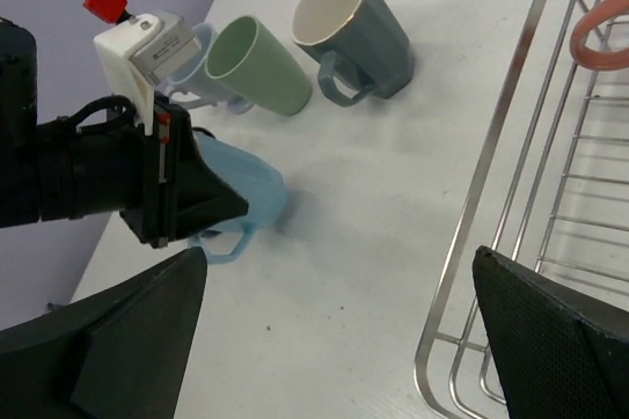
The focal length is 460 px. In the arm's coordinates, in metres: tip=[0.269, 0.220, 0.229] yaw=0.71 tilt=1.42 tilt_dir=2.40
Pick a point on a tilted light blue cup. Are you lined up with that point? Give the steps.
Tilted light blue cup: at (249, 190)
Spot straight below the gripper: (528, 347)
Gap right in the image ~ -0.191 m
Gap up in the image ~ 0.140 m
Image right, in the arm's axes = (cos(yaw), sin(yaw)) = (cos(0.71), sin(0.71)) = (0.758, 0.652)
Image up, in the arm's axes = (-sin(yaw), cos(yaw)) = (-0.652, 0.758)
Move = gap right * image right + gap up * image up = -0.191 * (0.758, 0.652) + 0.140 * (-0.652, 0.758) = (-0.236, -0.018) m
New position = tip + move = (0.269, 0.220) + (-0.236, -0.018) = (0.033, 0.202) m
Distance to move = sqrt((-0.236)**2 + (-0.018)**2) = 0.237 m
Lined up (within 0.02 m)? 0.237 >= 0.02, so no
